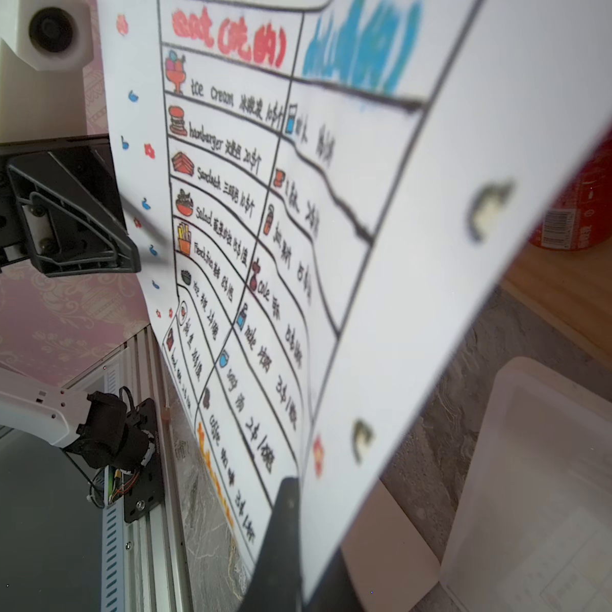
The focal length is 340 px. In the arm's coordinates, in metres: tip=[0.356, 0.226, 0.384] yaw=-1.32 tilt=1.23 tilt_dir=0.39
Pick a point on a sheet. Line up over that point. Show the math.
Sheet: at (350, 147)
Spot straight below the gripper: (435, 599)
Offset right in the image ≈ 0.037 m (measured parallel to the ground, though from here the point appears left of the landing spot)
Offset up in the image ≈ 0.032 m
Image right, in the arm's axes = (cos(yaw), sin(yaw)) = (cos(-1.32), sin(-1.32)) = (0.248, -0.969)
Image up, in the arm's axes = (-sin(yaw), cos(yaw)) = (0.969, 0.248)
Move = offset right · image right + offset up · image up = 0.037 · (0.248, -0.969) + 0.032 · (0.969, 0.248) = (0.040, -0.028) m
Goal = tip + move = (0.356, 0.226) + (0.040, -0.028) = (0.396, 0.198) m
Distance to move = √(0.040² + (-0.028)²) = 0.049 m
Lined up before the move (within 0.02 m)? 0.049 ≥ 0.02, so no
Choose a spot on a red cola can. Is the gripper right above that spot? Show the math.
Red cola can: at (581, 220)
Spot straight below the gripper: (435, 599)
Offset right in the image ≈ 0.170 m
Offset up in the image ≈ 0.174 m
Image right, in the arm's axes = (cos(yaw), sin(yaw)) = (cos(-1.32), sin(-1.32)) = (0.248, -0.969)
Image up, in the arm's axes = (-sin(yaw), cos(yaw)) = (0.969, 0.248)
Move = offset right · image right + offset up · image up = 0.170 · (0.248, -0.969) + 0.174 · (0.969, 0.248) = (0.211, -0.122) m
Goal = tip + move = (0.356, 0.226) + (0.211, -0.122) = (0.567, 0.104) m
Distance to move = √(0.211² + (-0.122)²) = 0.244 m
Lined up (within 0.02 m)? 0.244 ≥ 0.02, so no
